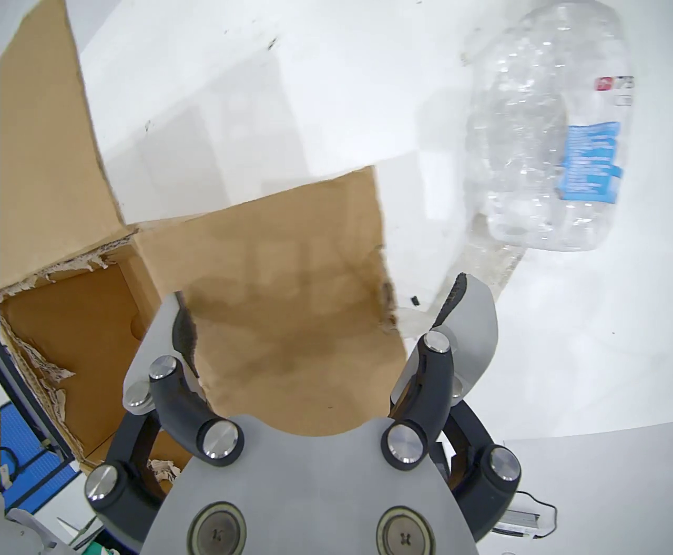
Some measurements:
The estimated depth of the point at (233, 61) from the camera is 22.8 cm.
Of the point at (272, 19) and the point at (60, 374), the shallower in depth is the point at (272, 19).
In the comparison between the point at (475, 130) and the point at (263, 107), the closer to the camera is the point at (475, 130).
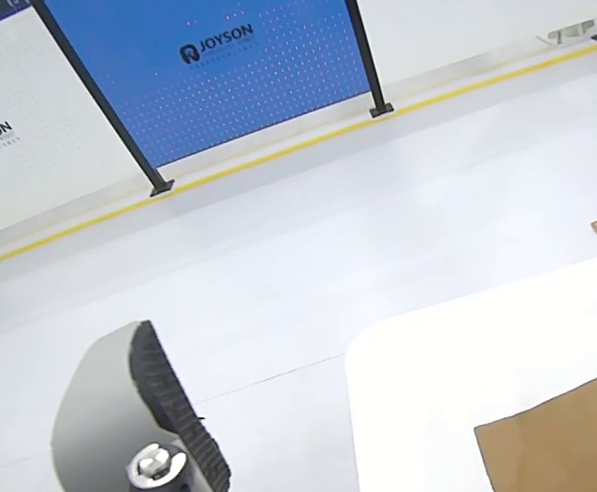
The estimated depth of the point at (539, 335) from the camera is 41.4 cm.
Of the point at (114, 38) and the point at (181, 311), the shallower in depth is the point at (181, 311).
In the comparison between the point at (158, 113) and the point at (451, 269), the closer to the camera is the point at (451, 269).
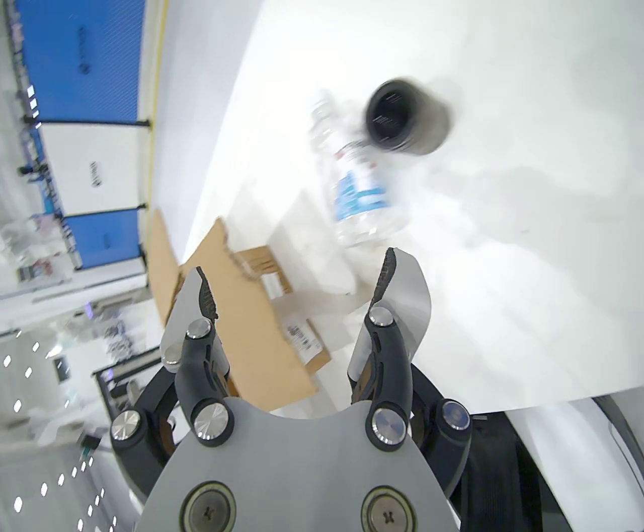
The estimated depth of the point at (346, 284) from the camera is 35.7 cm.
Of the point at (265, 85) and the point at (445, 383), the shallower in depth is the point at (445, 383).
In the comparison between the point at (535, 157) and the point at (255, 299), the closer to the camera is the point at (535, 157).
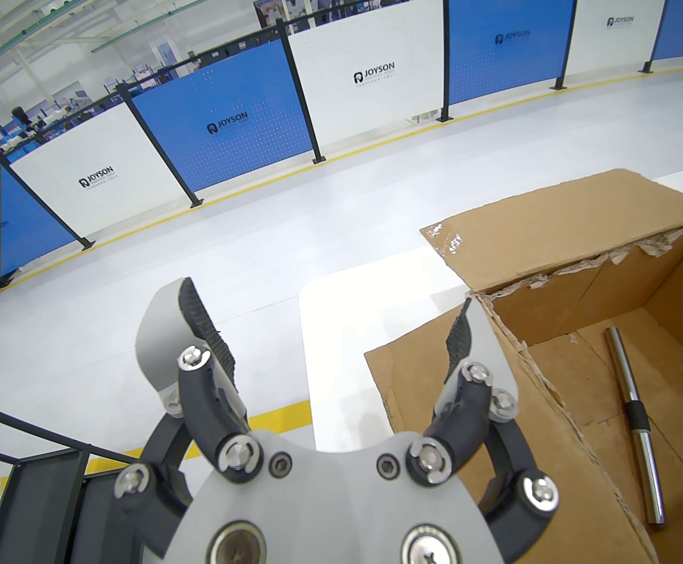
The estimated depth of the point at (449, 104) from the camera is 260.2 cm.
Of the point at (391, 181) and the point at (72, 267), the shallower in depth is the point at (391, 181).
